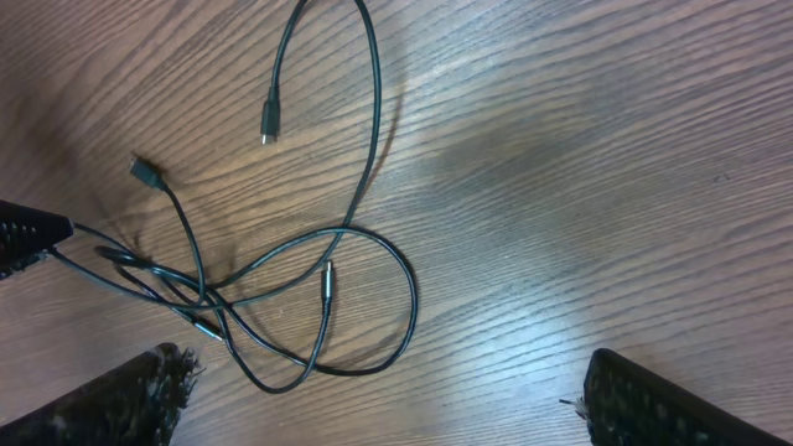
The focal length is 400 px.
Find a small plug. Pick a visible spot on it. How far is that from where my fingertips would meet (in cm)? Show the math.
Where the fingertips would meet: at (392, 368), depth ≈ 9.5 cm
Small plug: at (270, 110), depth ≈ 29.2 cm
Ahead = object depth - fingertip depth = 29.2 - 9.5 = 19.7 cm
Right of the fingertips ≈ -8.9 cm
Down from the fingertips ≈ -11.5 cm
Straight-line distance = sqrt(ahead^2 + right^2 + down^2) = sqrt(19.7^2 + (-8.9)^2 + (-11.5)^2) = 24.5 cm
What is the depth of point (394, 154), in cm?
28.9
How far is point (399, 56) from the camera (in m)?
0.27
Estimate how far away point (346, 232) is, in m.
0.31
